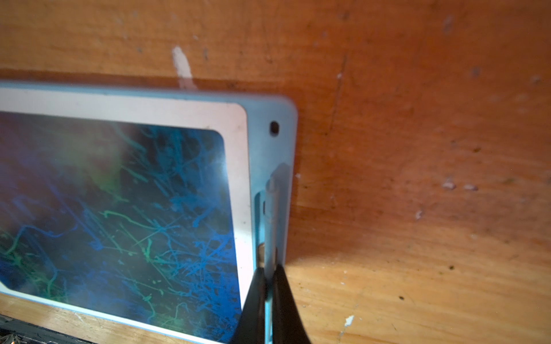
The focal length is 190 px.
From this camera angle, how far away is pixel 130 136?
0.236 ft

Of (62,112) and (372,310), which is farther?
(372,310)

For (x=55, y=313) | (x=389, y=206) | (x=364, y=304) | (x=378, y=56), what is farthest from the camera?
(x=55, y=313)

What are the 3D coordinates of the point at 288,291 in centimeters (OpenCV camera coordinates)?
(0.7, 4.5, 7.6)

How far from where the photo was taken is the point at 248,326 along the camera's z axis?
6.1 cm

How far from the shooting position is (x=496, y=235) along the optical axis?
0.07 metres

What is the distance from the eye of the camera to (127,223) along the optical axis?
98mm

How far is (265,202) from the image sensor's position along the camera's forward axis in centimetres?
7.9

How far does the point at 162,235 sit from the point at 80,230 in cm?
5.3

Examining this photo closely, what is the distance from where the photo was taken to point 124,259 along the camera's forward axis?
0.380 ft

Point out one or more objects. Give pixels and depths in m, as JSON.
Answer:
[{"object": "pale-blue stylus", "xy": [272, 208], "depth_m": 0.076}]

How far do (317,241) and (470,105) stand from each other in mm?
68

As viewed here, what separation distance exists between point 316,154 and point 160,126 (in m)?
0.06

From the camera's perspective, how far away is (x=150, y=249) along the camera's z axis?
0.349ft

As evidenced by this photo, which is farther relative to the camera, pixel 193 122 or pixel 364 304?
pixel 364 304

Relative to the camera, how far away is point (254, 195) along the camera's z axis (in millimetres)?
77

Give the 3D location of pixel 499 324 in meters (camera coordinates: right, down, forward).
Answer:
(0.111, 0.071, 0.094)

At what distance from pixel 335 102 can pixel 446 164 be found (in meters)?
0.04
